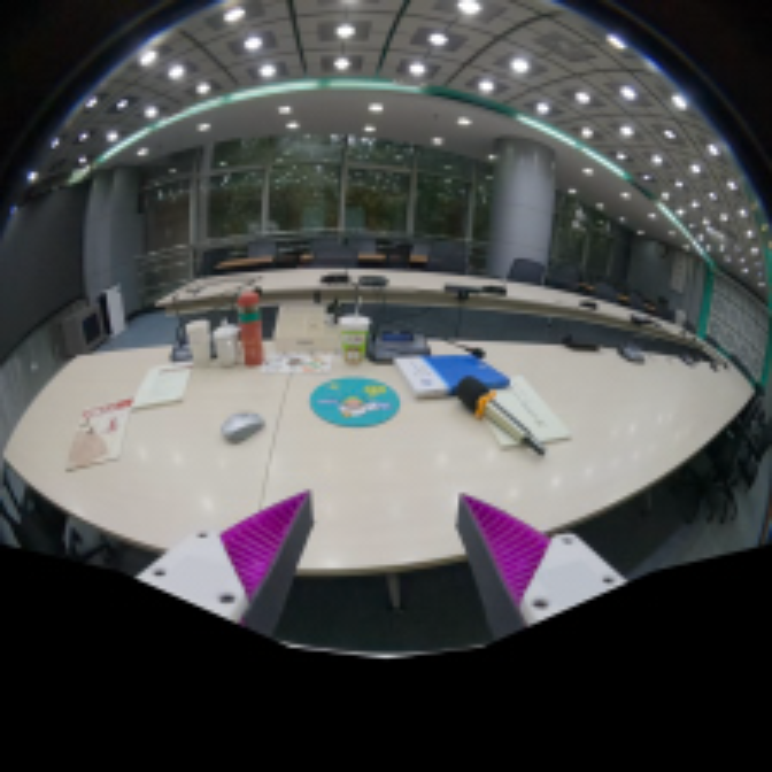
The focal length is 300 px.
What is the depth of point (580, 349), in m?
1.245
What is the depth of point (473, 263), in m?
5.796
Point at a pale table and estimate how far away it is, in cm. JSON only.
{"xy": [380, 484], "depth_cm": 50.7}
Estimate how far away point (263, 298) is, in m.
1.870
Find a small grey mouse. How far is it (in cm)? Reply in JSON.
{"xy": [242, 429], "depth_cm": 56.6}
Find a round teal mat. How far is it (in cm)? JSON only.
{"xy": [356, 404], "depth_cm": 71.9}
